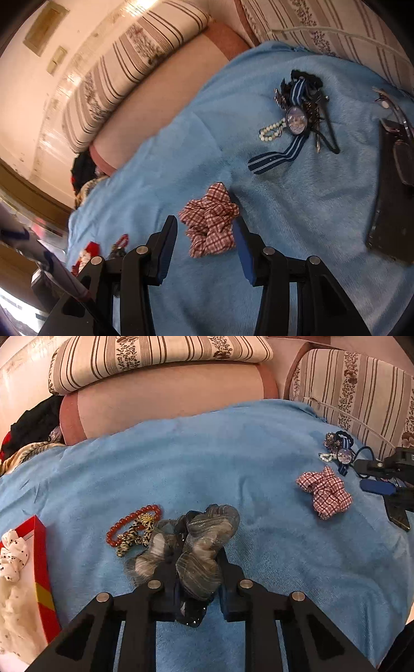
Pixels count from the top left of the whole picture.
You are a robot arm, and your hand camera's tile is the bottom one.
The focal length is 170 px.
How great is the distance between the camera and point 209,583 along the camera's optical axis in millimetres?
82

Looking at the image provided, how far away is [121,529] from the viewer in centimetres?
18.2

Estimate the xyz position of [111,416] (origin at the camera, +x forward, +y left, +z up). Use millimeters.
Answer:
(399, 277, 261)

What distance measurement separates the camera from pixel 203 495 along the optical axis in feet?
0.704

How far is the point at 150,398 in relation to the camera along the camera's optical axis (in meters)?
0.414

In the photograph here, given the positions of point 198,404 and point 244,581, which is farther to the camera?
point 198,404

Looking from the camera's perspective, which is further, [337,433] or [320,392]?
[320,392]

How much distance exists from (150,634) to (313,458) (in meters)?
0.349

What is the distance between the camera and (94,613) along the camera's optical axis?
0.164 feet

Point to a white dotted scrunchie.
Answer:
[10, 558]

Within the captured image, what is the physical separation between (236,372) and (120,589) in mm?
642

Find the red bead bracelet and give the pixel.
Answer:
(130, 519)

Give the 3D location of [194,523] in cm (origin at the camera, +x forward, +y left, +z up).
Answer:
(10.7, 0.8, -1.2)

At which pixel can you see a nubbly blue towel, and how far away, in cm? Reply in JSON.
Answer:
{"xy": [201, 465], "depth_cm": 25.3}

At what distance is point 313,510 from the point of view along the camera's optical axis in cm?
19.8

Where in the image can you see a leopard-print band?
(135, 536)

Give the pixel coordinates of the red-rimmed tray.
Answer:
(39, 543)

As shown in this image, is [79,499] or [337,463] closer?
[79,499]

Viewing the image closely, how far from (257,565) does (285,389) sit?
702mm

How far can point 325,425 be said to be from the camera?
0.363 metres

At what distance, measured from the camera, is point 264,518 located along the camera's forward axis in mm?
191

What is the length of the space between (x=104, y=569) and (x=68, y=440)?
0.500m
